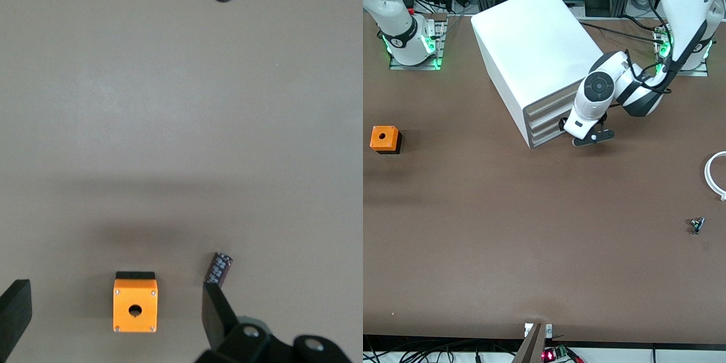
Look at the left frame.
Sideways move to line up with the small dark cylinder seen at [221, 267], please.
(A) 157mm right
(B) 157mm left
(A) 157mm right
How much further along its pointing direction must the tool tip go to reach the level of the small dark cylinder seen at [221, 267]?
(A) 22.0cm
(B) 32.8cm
(B) 32.8cm
